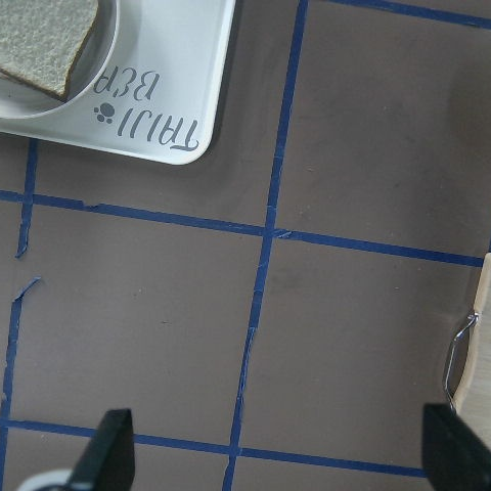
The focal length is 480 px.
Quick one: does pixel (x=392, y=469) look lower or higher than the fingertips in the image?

lower

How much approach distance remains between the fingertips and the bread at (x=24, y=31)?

28.9 cm

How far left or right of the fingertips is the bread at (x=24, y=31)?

left 20.5 cm

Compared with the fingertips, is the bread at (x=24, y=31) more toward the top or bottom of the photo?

top

